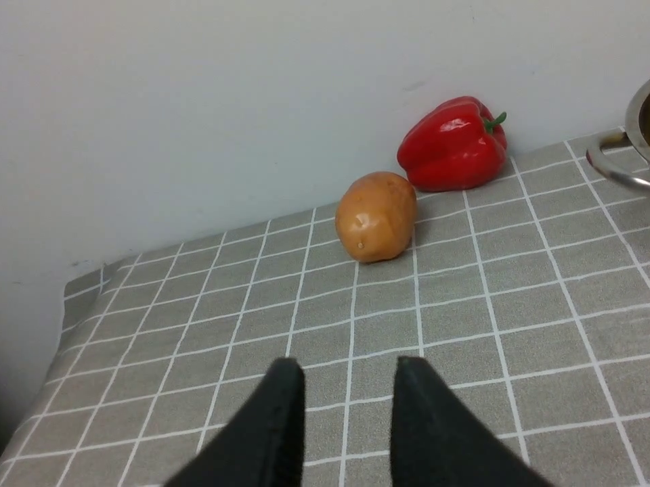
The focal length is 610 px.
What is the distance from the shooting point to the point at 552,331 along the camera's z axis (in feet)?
1.199

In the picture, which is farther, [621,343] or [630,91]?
[630,91]

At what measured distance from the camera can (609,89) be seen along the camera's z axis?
53.6 centimetres

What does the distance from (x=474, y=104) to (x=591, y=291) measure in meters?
0.202

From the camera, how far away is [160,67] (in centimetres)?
55.6

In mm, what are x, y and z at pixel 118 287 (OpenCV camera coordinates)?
(-201, 43, 600)

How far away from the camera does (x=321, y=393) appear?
0.383 metres

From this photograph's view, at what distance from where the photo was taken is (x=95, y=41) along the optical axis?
548mm

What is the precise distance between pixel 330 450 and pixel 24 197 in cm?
46.0

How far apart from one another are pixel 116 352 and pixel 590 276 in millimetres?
364

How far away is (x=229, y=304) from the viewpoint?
19.97 inches

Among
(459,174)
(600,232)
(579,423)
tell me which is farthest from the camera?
(459,174)

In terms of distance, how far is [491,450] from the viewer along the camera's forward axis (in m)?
0.082

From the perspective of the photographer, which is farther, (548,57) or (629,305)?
(548,57)

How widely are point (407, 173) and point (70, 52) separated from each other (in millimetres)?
322

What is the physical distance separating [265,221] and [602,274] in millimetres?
332

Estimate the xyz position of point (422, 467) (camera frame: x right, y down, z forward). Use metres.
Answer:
(0.014, 0.032, 0.088)

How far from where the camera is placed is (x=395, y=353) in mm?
392

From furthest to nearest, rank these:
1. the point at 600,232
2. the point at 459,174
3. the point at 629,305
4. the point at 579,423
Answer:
the point at 459,174, the point at 600,232, the point at 629,305, the point at 579,423

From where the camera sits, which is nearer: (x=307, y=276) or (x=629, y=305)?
(x=629, y=305)

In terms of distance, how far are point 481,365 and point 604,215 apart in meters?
0.168

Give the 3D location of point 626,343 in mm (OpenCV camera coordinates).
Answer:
(168, 56, 340)

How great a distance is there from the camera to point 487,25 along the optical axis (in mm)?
516
